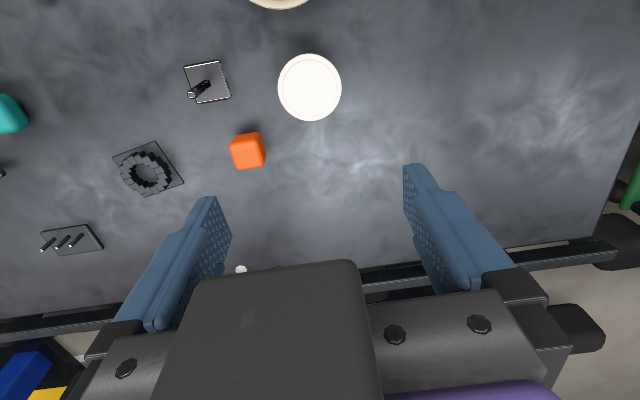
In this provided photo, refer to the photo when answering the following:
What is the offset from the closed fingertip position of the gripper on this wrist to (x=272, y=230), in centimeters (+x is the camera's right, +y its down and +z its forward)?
(-8.4, 5.5, 39.8)

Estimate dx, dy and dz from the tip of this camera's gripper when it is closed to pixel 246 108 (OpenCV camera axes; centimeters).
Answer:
(-10.2, -13.4, 27.6)

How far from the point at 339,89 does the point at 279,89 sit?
0.246 ft

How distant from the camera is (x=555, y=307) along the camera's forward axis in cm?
187.0

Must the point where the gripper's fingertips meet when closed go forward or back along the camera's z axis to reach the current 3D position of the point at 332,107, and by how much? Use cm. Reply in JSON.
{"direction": "forward", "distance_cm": 22.9}

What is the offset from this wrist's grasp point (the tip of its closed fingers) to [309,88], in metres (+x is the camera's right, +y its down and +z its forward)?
(-0.009, -0.141, 0.218)

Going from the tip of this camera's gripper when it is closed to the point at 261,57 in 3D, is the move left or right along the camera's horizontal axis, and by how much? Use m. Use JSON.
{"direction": "left", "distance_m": 0.074}

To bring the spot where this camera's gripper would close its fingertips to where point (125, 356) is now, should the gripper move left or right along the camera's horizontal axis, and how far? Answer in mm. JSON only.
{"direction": "left", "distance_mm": 42}

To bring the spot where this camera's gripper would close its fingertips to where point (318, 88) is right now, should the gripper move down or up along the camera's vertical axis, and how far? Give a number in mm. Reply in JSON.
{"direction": "up", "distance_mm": 141}

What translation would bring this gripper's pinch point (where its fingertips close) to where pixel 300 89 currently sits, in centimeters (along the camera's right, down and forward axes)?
(-2.0, -14.0, 21.8)

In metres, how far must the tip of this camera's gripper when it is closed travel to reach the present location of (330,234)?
0.413

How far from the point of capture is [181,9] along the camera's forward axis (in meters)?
0.367

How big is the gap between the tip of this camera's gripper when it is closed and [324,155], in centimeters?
32.8

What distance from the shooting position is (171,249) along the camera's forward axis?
11.9 centimetres

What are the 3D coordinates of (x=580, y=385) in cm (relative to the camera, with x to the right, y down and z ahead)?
(233.6, 166.4, 268.4)

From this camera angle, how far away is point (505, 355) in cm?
5.7

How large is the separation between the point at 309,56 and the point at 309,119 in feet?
0.248

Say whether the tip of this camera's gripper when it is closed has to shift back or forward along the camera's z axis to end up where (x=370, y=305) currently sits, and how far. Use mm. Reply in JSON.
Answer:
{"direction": "back", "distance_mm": 87}

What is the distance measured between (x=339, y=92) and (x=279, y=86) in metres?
0.075

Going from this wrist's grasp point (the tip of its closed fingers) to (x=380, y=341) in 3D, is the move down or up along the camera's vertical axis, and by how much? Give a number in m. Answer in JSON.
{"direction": "down", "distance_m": 0.029}
